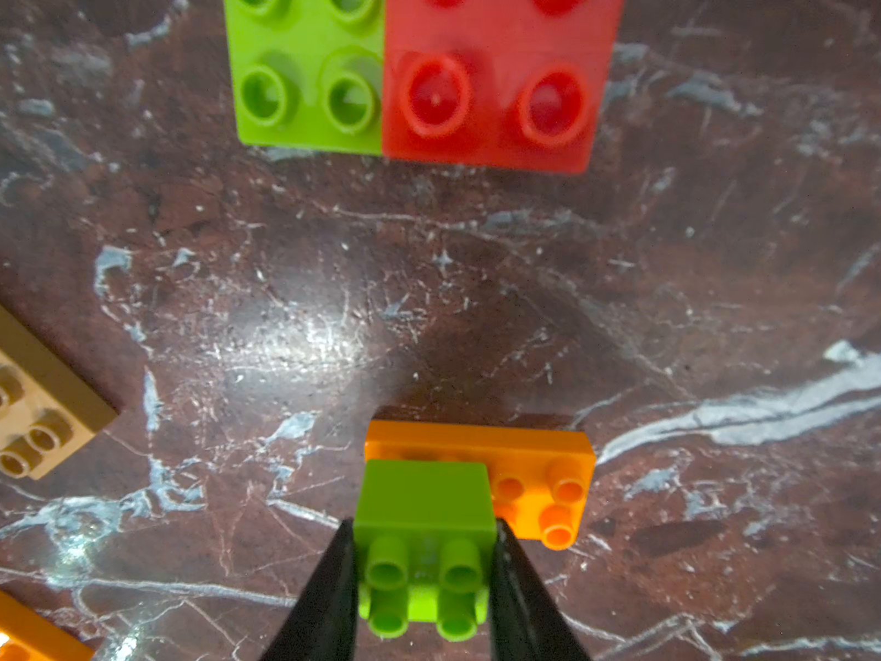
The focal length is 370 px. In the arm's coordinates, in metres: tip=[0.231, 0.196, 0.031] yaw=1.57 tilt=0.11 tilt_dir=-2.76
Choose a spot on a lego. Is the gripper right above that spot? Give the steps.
Lego: at (9, 395)
Spot straight below the gripper: (423, 536)
Offset right in the image: about -0.112 m
Offset up in the image: about 0.028 m
Image right, in the arm's axes = (cos(yaw), sin(yaw)) = (cos(1.57), sin(1.57)) = (0.001, 1.000)
Image up, in the arm's axes = (-sin(yaw), cos(yaw)) = (-1.000, 0.001)
Move = offset right * image right + offset up * image up = -0.112 * (0.001, 1.000) + 0.028 * (-1.000, 0.001) = (-0.028, -0.112) m
Goal = tip + move = (0.231, 0.196) + (-0.028, -0.112) = (0.203, 0.084) m
Length of the move = sqrt((-0.028)^2 + (-0.112)^2) = 0.115 m
Lined up (within 0.02 m)? 0.115 >= 0.02, so no
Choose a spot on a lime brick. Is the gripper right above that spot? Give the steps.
Lime brick: at (303, 47)
Spot straight below the gripper: (423, 536)
Offset right in the image: about -0.024 m
Offset up in the image: about 0.101 m
Image right, in the arm's axes = (cos(yaw), sin(yaw)) = (cos(1.57), sin(1.57)) = (0.001, 1.000)
Image up, in the arm's axes = (-sin(yaw), cos(yaw)) = (-1.000, 0.001)
Move = offset right * image right + offset up * image up = -0.024 * (0.001, 1.000) + 0.101 * (-1.000, 0.001) = (-0.101, -0.024) m
Goal = tip + move = (0.231, 0.196) + (-0.101, -0.024) = (0.130, 0.172) m
Length of the move = sqrt((-0.101)^2 + (-0.024)^2) = 0.104 m
Lined up (within 0.02 m)? 0.104 >= 0.02, so no
